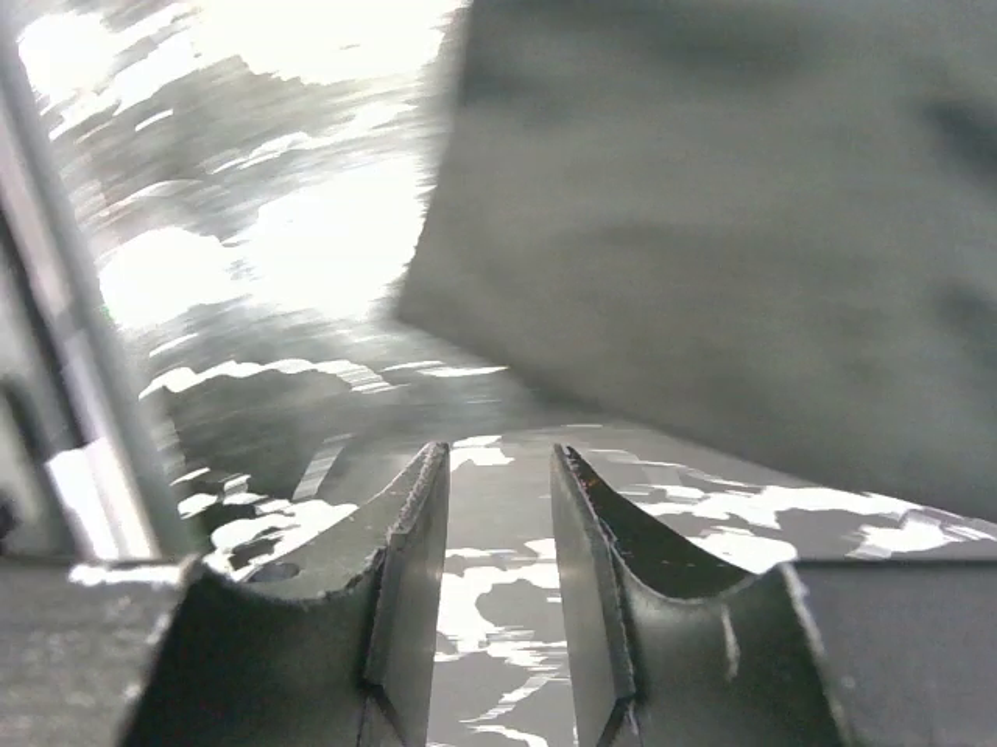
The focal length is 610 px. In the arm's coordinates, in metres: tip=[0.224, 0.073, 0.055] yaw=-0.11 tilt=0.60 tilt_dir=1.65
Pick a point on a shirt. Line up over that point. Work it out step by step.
Shirt: at (732, 234)
Where the gripper would land: (519, 398)
Error right in the picture ≈ 0.062 m
Error up in the picture ≈ 0.051 m
Picture right, in the arm's axes = (cos(yaw), sin(yaw)) = (cos(-0.11), sin(-0.11)) = (0.994, -0.110)
Picture up, in the arm's axes = (-sin(yaw), cos(yaw)) = (0.110, 0.994)
Move = error right × picture right + error up × picture up = 0.062 × (0.994, -0.110) + 0.051 × (0.110, 0.994) = (0.067, 0.044) m
Goal = tip + move = (0.224, 0.073) + (0.067, 0.044) = (0.291, 0.117) m
Distance to move = √(0.067² + 0.044²) = 0.080 m
Lined up before moving (within 0.02 m)? 0.080 ≥ 0.02, so no
